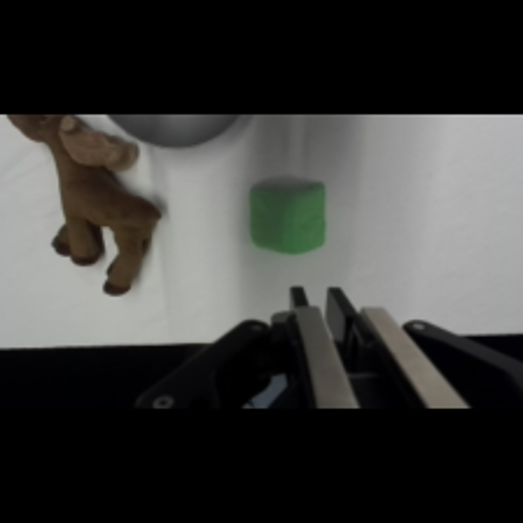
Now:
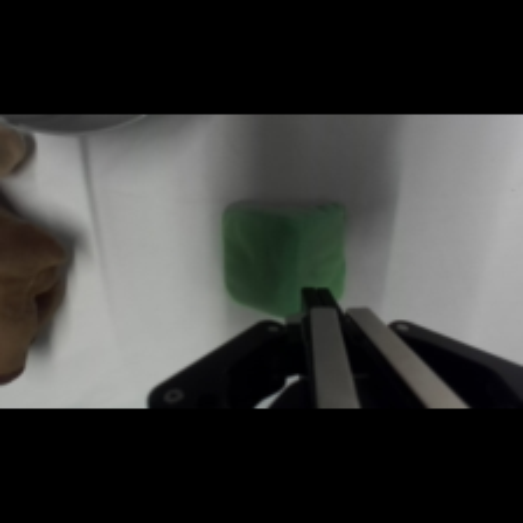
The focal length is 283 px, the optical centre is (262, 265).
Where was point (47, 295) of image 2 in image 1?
[144, 242]
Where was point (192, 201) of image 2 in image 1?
[231, 184]
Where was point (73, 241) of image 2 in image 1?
[158, 210]
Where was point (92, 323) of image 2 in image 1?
[166, 263]
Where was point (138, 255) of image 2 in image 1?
[197, 218]
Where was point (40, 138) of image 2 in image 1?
[142, 146]
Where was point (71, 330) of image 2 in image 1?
[153, 267]
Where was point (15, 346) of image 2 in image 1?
[131, 270]
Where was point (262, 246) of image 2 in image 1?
[274, 210]
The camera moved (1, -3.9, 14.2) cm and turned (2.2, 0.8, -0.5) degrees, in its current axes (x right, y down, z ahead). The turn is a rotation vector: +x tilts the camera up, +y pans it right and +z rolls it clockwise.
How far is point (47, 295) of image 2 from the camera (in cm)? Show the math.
Match in image 1: (144, 242)
Lens distortion: small
With the camera's turn undone = (144, 242) rotated by (-2.2, -0.8, 0.5) degrees = (140, 252)
Parallax in x = 140 − 47 = 93 px
Pixels from centre = 140 − 262 = -122 px
Depth = (focal length × move right − pixels from centre × move ahead) / parallax = (283 × 1 − (-122) × 14.2) / 93 = (283 − (-1732.4)) / 93 = 2015.4 / 93 = 21.7 cm
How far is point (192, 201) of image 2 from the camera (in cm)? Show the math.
Match in image 1: (231, 184)
Lens distortion: small
With the camera's turn undone = (231, 184) rotated by (-2.2, -0.8, 0.5) degrees = (228, 195)
Parallax in x = 228 − 192 = 36 px
Pixels from centre = 228 − 262 = -34 px
Depth = (focal length × move right − pixels from centre × move ahead) / parallax = (283 × 1 − (-34) × 14.2) / 36 = (283 − (-482.8)) / 36 = 765.8 / 36 = 21.3 cm
